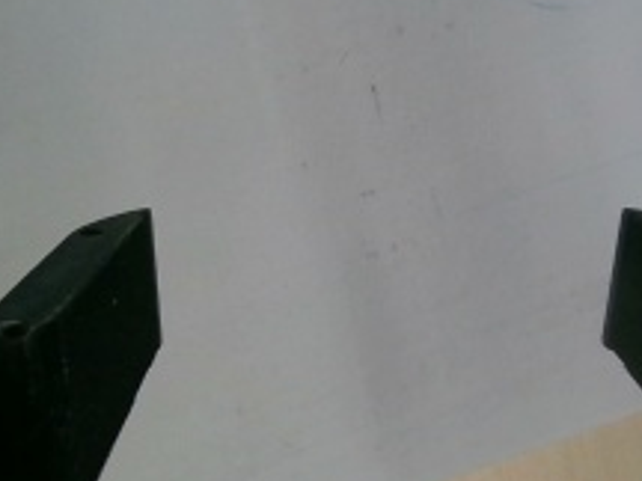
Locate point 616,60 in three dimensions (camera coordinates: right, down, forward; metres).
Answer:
(0.133, -0.081, 0.285)

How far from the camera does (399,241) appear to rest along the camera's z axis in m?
0.29

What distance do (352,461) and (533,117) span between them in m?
0.18

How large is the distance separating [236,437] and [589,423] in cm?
17.0

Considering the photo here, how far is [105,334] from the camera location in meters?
0.08

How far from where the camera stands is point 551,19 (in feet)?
0.92

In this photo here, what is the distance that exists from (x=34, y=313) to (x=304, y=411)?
23.8 centimetres

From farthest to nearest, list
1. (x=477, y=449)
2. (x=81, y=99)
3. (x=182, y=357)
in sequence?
(x=477, y=449) → (x=182, y=357) → (x=81, y=99)

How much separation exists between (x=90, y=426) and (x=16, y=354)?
16mm

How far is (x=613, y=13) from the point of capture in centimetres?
28.1

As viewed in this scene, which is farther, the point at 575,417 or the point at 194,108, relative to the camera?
the point at 575,417

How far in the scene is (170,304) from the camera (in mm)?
283

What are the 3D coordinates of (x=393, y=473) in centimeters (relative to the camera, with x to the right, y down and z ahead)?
(3.4, 11.0, 30.8)

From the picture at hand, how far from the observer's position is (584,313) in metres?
0.30

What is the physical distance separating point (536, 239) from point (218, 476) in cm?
18.1

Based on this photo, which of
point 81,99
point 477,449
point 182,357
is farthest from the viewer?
point 477,449

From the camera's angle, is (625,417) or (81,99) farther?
(625,417)

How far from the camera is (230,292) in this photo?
0.28 metres

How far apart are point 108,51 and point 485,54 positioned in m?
0.16

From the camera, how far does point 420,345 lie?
0.980 feet

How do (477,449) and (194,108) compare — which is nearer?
(194,108)

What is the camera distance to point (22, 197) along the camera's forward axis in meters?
0.27

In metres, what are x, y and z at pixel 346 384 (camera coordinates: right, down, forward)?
(0.012, 0.066, 0.298)
